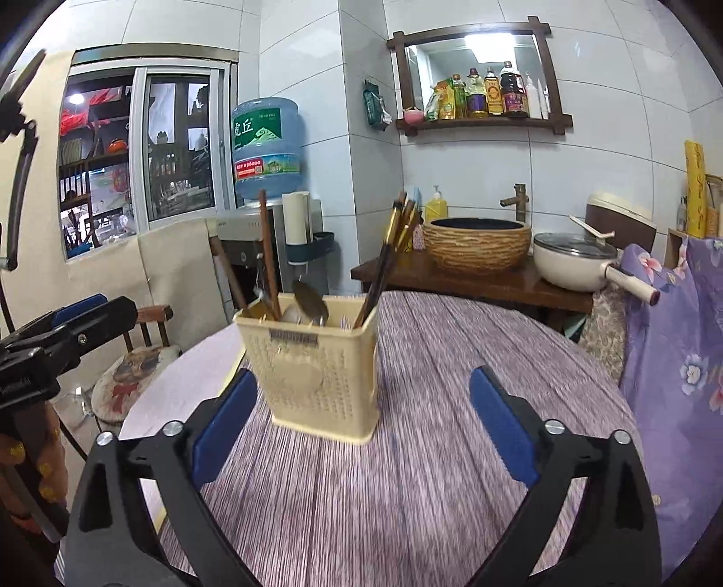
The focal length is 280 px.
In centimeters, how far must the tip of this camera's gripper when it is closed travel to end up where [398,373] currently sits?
28.9

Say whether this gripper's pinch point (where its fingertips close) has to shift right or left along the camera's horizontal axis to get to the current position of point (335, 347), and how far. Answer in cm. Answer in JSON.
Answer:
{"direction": "left", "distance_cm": 2.4}

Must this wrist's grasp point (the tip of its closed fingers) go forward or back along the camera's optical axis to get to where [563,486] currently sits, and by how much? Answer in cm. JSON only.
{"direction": "back", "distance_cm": 8.7}

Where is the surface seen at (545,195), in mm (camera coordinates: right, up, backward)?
(723, 381, -880)

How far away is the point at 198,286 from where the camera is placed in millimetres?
952

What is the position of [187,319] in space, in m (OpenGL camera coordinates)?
(-0.677, -0.105, -0.921)

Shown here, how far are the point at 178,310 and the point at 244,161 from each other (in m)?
0.598

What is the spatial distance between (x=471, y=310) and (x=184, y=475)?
0.599 m

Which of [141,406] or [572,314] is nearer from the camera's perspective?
[141,406]

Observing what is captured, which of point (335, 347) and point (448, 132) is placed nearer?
point (335, 347)

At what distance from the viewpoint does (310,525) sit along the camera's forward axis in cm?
18.4

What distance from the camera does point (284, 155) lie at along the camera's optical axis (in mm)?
850

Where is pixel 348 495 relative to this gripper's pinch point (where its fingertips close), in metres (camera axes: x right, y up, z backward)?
(-0.014, -0.161, -0.088)

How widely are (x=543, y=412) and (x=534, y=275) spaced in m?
0.589

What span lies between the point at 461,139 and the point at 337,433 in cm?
115.6

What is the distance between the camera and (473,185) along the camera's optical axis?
3.408ft

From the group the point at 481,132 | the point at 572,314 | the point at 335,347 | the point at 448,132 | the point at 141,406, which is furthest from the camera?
the point at 448,132

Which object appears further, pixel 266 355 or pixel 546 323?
pixel 546 323

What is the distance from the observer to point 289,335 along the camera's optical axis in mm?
244

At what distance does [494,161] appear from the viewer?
0.950 metres

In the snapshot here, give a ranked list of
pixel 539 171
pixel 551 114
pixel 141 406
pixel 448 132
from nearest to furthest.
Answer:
pixel 141 406 < pixel 551 114 < pixel 539 171 < pixel 448 132

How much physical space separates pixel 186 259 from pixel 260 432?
855mm

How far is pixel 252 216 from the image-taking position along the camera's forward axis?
0.818 meters

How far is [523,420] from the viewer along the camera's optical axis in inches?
2.85

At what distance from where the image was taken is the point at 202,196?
0.962m

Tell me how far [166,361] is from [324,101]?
101.0 centimetres

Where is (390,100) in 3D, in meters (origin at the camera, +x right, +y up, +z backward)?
(0.124, 0.853, -1.020)
